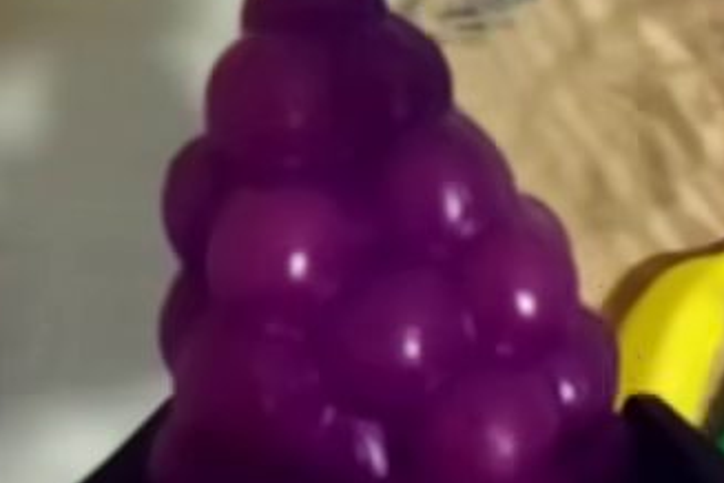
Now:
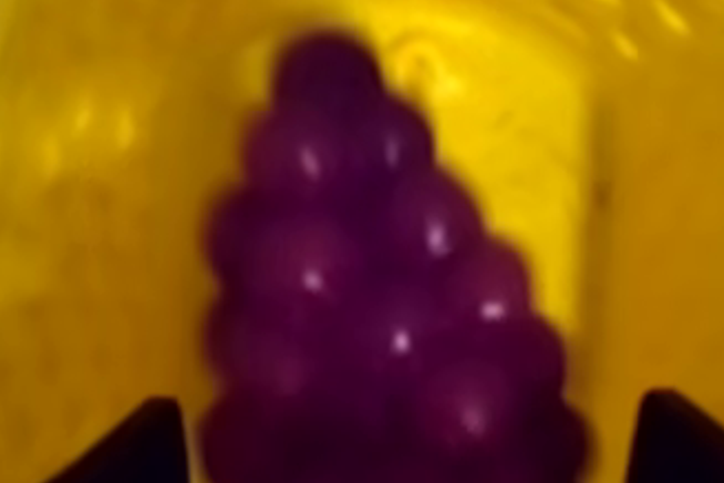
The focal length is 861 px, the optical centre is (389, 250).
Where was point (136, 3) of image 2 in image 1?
out of view
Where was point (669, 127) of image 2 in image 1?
out of view
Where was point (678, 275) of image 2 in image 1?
out of view
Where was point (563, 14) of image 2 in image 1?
out of view
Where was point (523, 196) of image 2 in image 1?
out of view
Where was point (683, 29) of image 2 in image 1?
out of view
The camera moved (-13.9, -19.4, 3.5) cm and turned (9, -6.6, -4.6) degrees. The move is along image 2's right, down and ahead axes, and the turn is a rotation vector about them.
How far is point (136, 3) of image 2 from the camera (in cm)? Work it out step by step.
Match in image 1: out of view, so can't triangulate
Depth by eye ≈ 19.8 cm
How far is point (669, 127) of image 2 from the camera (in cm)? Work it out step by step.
Match in image 1: out of view, so can't triangulate
Depth by eye ≈ 23.5 cm
